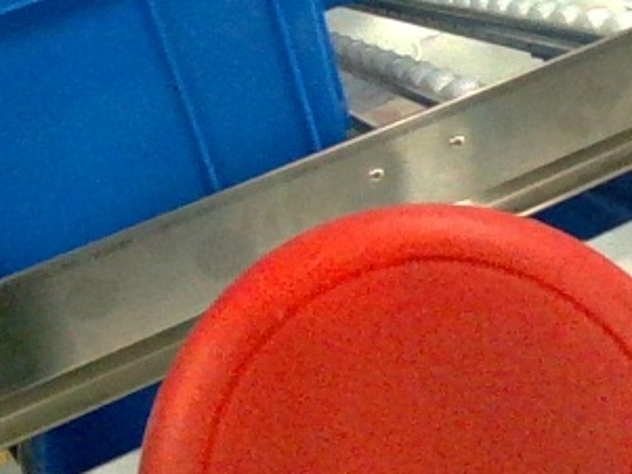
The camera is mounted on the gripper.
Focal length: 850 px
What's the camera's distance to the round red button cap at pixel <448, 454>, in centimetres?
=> 7.1
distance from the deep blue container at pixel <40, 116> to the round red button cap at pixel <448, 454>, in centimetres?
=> 43.0
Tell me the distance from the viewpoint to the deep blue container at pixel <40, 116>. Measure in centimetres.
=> 46.1
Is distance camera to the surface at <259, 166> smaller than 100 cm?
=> yes
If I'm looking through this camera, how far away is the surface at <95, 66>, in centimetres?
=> 45.9
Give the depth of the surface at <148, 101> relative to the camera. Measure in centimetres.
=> 47.6
